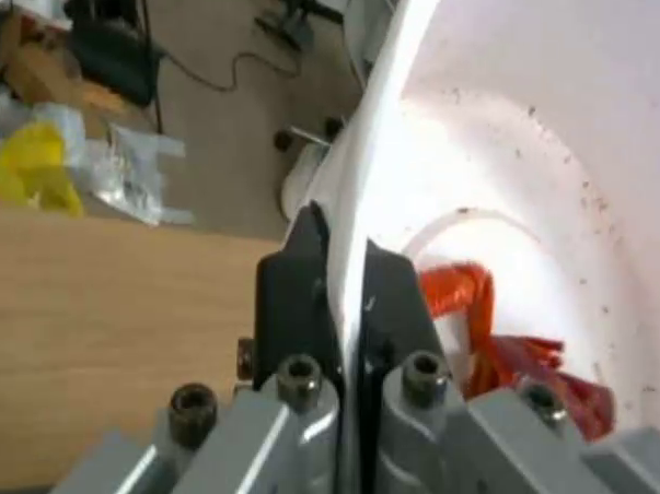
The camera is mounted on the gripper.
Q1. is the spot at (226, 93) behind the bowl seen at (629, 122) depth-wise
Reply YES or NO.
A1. YES.

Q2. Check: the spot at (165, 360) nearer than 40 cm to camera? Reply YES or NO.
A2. NO.

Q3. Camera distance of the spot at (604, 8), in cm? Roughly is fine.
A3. 21

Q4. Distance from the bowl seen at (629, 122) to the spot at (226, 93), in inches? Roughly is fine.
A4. 80

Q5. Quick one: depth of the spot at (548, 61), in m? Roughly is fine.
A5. 0.23

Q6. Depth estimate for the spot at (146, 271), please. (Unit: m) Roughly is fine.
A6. 0.60

